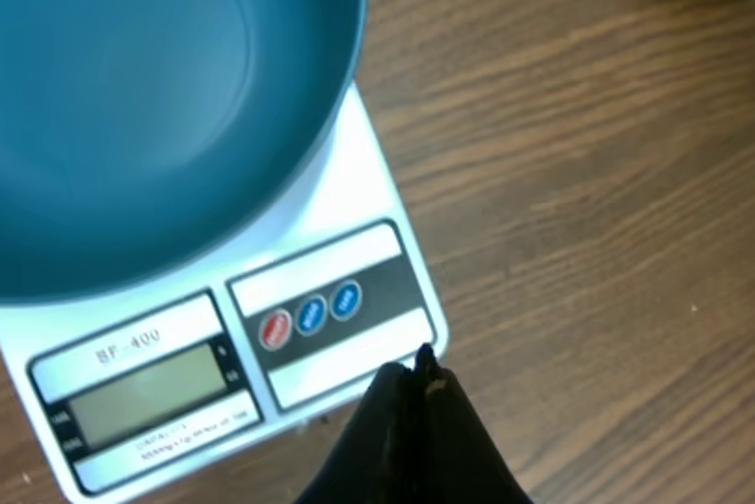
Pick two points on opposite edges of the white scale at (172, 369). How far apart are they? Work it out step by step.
Actual size: about 15.3 cm
Edge pixels: (24, 406), (405, 216)
Apparent size = sqrt((405 - 24)^2 + (406 - 216)^2) = 426 px
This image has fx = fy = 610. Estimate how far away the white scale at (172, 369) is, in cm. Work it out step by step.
Depth = focal length * actual size / apparent size = 610 * 15.3 / 426 = 21.9 cm
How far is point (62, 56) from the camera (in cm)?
21.0
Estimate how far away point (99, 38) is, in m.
0.21
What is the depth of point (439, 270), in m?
0.26
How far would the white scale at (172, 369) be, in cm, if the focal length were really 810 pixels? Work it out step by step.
Depth = focal length * actual size / apparent size = 810 * 15.3 / 426 = 29.1 cm
